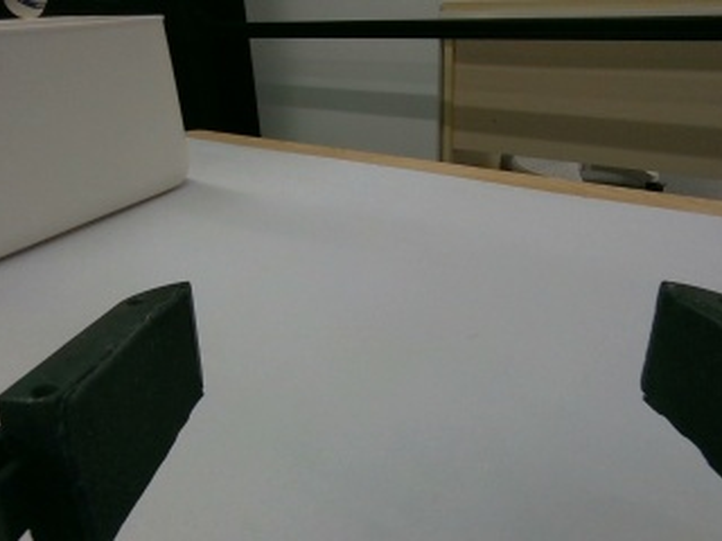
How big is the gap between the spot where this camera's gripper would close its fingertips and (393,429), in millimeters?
105

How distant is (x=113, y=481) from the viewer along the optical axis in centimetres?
6.7

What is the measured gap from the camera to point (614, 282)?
28.4cm

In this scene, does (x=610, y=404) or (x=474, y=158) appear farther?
(x=474, y=158)

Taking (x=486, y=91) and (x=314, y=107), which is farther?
(x=314, y=107)

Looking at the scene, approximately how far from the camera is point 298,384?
0.227 m

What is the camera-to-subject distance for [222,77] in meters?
1.575

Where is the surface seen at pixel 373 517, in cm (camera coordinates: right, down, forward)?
(0.4, 8.4, 16.6)

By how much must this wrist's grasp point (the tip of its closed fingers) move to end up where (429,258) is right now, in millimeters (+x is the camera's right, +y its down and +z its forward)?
(33, -15, 212)

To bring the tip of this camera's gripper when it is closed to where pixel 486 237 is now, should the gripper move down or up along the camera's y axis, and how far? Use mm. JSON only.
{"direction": "up", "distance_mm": 30}

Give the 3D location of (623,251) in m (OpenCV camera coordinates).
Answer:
(0.173, -0.013, 0.315)

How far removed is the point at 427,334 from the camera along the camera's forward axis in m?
0.253

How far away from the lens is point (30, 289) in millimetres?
321

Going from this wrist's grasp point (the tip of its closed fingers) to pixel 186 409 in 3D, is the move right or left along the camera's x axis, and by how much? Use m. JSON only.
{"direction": "left", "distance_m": 0.043}

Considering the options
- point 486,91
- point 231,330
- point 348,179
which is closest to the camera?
point 231,330

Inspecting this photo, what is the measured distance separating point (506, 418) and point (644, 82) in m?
1.313

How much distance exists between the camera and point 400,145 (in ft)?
5.336

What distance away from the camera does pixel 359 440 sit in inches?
7.70

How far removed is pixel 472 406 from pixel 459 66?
143.1 cm

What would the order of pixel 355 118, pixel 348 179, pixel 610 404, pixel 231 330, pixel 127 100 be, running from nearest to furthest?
pixel 610 404 → pixel 231 330 → pixel 127 100 → pixel 348 179 → pixel 355 118

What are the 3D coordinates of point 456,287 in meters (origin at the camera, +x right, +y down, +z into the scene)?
(0.057, 0.010, 0.290)

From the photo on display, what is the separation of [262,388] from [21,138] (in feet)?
0.872

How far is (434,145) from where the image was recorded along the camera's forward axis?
1.560 metres

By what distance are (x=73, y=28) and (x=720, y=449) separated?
43.0 cm

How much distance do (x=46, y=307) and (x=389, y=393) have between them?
0.220 metres

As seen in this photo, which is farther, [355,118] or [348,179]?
[355,118]

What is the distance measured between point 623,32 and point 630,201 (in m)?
0.719
